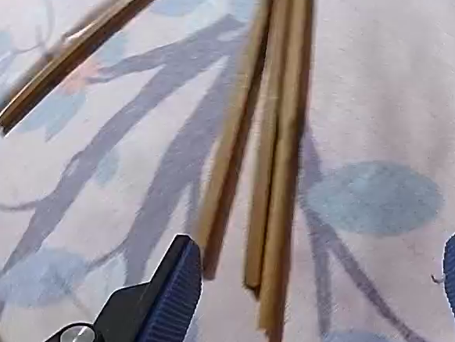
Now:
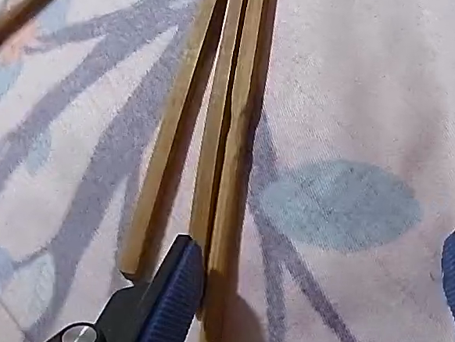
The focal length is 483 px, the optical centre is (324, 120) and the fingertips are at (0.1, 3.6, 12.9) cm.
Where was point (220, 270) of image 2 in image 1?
[275, 258]
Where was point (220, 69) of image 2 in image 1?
[267, 90]
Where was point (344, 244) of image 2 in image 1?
[379, 231]
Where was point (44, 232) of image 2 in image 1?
[114, 236]
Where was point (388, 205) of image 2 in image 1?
[416, 197]
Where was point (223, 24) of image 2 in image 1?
[267, 52]
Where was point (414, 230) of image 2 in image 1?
[437, 218]
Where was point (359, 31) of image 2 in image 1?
[386, 54]
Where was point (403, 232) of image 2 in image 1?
[428, 220]
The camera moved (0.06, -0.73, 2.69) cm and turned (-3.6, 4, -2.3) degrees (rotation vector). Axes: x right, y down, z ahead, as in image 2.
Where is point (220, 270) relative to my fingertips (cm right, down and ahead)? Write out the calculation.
Same point in image 1: (275, 258)
Lens distortion: noticeable, but triangulation still works here
With the camera's turn undone = (275, 258) rotated by (3.6, -4, 2.3) degrees = (237, 224)
Disparity in y = 224 - 270 = -46 px
Pixels from centre = 224 - 120 = 104 px
Depth = (focal length · move down - pixels from centre · move ahead) / disparity = (483 · (-0.73) - 104 · 2.69) / (-46) = (-352.59 - 279.76) / (-46) = -632.35 / (-46) = 13.7 cm
Right of the camera ≈ -3.1 cm
Down from the camera ≈ 4.5 cm
Offset = (right, down, depth) - fingertips = (-3.1, 4.5, 13.7) - (0.1, 3.6, 12.9) = (-3.2, 0.9, 0.8) cm
Between the fingers? maybe
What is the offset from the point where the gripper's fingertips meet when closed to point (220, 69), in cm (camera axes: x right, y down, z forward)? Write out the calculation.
Same point in image 1: (267, 90)
Lens distortion: too large to triangulate
Estimated depth ≈ 15.9 cm
Right of the camera = (x - centre x) · depth / focal length = (220 - 324) · 15.9 / 483 = -3.4 cm
Down from the camera = (y - centre y) · depth / focal length = (69 - 120) · 15.9 / 483 = -1.7 cm
Offset = (right, down, depth) - fingertips = (-3.4, -1.7, 15.9) - (0.1, 3.6, 12.9) = (-3.5, -5.3, 3.0) cm
Between the fingers? no
